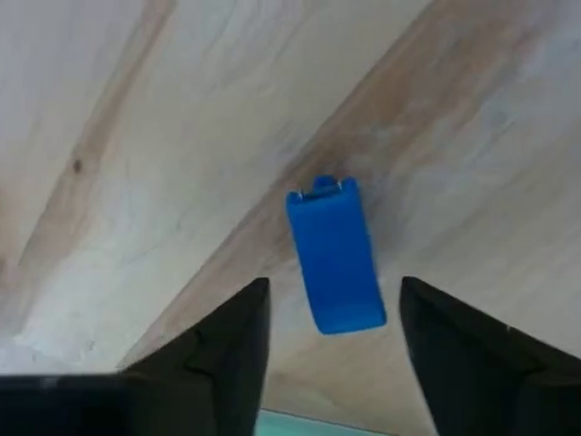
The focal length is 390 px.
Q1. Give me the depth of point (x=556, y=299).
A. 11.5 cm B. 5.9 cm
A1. A

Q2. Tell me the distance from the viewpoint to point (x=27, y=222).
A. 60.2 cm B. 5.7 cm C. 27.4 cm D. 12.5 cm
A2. D

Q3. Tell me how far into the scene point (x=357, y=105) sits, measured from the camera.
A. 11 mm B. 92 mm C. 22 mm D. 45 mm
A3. B

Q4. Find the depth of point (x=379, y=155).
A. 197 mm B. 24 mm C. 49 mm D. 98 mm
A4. D

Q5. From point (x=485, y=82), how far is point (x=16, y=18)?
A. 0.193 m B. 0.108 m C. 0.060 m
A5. B

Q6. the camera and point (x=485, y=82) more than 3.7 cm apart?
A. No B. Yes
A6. B

